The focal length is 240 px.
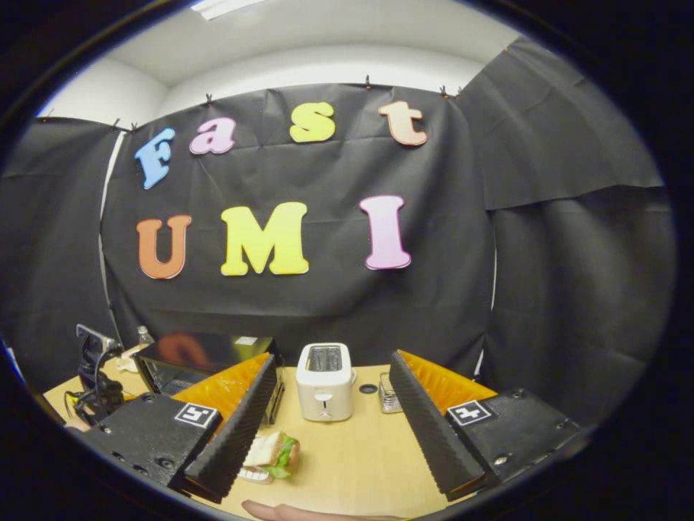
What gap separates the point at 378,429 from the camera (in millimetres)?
403

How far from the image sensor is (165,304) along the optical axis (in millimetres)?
766

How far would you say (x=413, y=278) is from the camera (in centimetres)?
86.4

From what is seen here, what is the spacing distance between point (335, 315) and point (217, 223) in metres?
0.64

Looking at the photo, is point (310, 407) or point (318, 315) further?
point (318, 315)

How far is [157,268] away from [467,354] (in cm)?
144.6

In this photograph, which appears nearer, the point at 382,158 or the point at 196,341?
the point at 196,341

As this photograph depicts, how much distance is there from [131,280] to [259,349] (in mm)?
808

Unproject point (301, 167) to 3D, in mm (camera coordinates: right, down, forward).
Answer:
(-175, -429, 859)

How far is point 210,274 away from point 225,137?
0.72 m

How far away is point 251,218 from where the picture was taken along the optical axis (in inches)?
33.78

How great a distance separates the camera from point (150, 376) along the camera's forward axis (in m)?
0.36

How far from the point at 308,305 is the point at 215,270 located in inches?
16.12

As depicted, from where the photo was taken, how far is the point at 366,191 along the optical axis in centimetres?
86.7

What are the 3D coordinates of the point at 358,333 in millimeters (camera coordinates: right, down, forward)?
(51, 325, 868)

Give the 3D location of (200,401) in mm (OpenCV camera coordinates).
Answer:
(-64, 72, 70)

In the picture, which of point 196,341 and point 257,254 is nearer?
point 196,341

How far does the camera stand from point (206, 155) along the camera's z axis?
2.707 feet

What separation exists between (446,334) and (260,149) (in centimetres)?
118.5

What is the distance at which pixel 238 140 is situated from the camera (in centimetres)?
83.6

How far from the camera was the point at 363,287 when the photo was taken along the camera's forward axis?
0.86m
